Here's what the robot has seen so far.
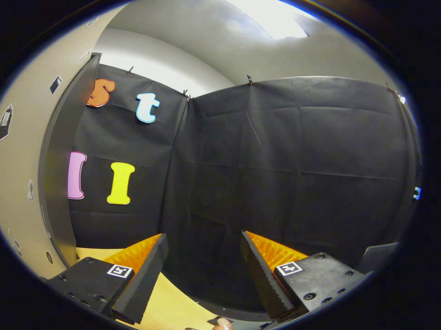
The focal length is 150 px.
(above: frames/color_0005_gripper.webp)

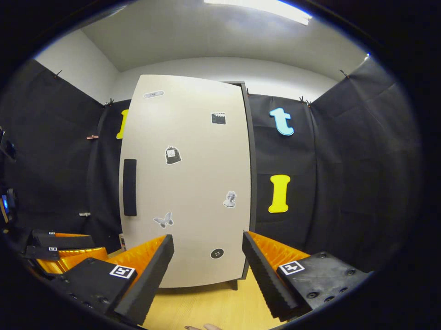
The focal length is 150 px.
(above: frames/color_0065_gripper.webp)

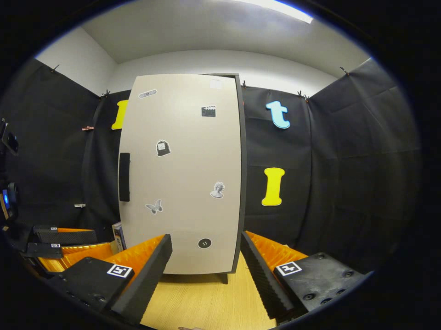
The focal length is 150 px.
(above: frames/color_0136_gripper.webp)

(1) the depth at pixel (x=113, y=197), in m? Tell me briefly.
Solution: Looks like 0.849 m.
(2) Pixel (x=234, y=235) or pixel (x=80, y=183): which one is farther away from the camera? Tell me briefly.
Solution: Pixel (x=80, y=183).
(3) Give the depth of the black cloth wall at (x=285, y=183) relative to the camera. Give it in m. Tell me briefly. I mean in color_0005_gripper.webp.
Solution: Around 0.613 m.
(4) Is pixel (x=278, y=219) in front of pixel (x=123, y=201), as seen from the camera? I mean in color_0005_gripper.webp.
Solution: yes
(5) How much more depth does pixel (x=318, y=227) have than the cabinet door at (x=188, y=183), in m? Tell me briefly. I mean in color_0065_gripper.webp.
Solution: Around 0.481 m deeper.
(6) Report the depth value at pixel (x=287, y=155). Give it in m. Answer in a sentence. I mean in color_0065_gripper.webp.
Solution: The camera is 1.018 m from pixel (x=287, y=155).
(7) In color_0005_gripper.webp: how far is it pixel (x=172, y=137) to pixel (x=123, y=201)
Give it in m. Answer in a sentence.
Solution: It comes to 0.635 m.
